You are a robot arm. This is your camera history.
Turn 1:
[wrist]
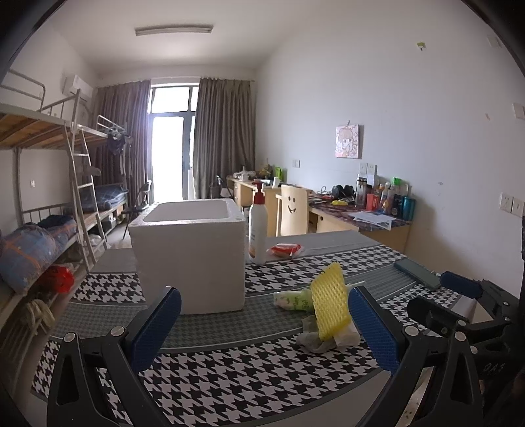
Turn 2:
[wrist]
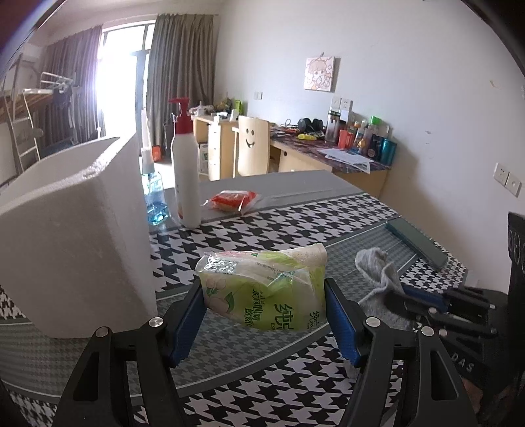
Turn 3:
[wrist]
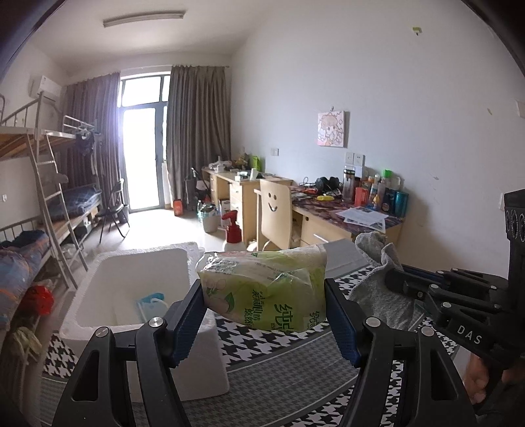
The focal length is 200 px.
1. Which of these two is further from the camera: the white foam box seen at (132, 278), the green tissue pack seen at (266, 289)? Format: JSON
{"result": "white foam box"}
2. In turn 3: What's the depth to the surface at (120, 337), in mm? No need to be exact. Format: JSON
{"result_mm": 60}
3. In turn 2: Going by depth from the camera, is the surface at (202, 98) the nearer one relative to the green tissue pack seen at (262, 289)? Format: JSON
{"result": false}
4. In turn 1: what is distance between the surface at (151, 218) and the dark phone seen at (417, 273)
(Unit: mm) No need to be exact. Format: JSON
{"result_mm": 600}
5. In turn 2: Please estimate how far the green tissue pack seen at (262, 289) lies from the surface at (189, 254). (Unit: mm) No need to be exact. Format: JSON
{"result_mm": 186}
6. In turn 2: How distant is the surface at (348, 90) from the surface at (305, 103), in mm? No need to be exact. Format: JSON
{"result_mm": 414}
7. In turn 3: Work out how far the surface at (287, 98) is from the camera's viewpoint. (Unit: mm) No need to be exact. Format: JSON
{"result_mm": 1758}
